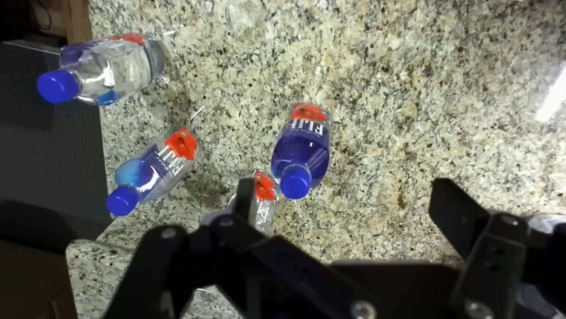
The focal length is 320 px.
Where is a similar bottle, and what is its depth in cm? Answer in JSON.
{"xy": [150, 174], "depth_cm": 40.8}
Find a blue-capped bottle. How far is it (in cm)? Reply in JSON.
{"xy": [301, 152], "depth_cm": 34.3}
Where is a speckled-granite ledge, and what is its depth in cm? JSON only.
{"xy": [431, 73], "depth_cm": 42.6}
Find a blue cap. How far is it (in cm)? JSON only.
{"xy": [58, 84], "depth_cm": 31.1}
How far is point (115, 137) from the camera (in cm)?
54.5
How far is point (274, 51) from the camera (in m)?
0.44
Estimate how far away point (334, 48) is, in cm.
42.9
